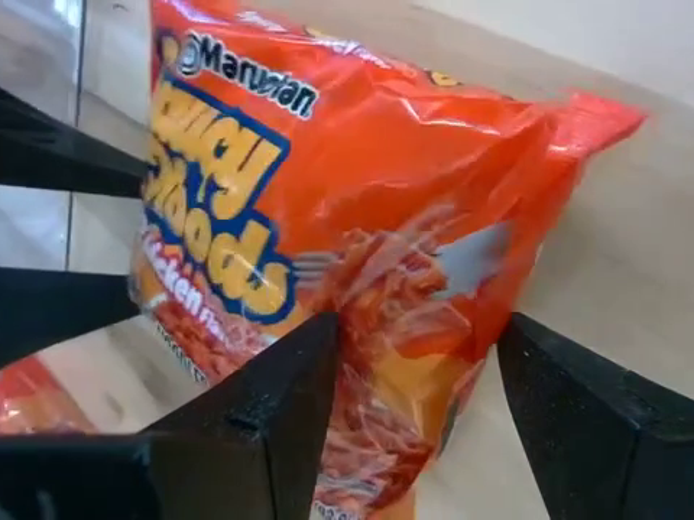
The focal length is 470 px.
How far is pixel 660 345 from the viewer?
99mm

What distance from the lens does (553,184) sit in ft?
0.267

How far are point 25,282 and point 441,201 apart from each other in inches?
6.64

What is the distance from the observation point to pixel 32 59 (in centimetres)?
26.2

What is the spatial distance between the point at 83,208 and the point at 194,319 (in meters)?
0.159

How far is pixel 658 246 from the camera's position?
0.096 m

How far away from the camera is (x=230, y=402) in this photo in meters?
0.068

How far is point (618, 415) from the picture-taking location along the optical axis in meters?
0.060

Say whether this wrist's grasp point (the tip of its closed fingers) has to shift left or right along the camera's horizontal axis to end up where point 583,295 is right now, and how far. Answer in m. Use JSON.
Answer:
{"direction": "right", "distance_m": 0.037}

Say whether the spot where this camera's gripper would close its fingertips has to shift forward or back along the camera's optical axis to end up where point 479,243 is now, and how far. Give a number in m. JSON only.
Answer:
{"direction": "back", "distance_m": 0.022}

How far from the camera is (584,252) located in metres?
0.106

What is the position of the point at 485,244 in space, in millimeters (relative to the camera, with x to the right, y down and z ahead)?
(26, -3, 86)

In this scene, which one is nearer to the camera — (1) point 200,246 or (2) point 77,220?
(1) point 200,246

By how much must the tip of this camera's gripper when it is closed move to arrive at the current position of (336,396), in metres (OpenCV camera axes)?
(-0.021, 0.013, 0.000)

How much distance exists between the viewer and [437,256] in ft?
0.296

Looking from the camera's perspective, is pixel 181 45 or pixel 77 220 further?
pixel 77 220

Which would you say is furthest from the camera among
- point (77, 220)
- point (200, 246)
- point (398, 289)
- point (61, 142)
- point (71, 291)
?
point (77, 220)

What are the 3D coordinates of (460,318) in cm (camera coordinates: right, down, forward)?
(2.2, 1.1, 9.1)

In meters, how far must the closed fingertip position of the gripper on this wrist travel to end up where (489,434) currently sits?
0.041

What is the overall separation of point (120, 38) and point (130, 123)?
0.036 meters

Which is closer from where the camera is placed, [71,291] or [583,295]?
[583,295]

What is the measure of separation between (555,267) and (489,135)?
0.044 meters

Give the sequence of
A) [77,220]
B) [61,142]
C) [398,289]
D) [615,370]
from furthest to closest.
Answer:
[77,220] > [61,142] > [398,289] > [615,370]

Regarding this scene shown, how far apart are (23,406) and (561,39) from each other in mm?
324

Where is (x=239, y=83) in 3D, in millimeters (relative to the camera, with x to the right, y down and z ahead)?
(-26, -43, 118)

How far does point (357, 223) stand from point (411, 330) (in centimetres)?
2.4

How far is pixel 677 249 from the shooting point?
3.71 inches
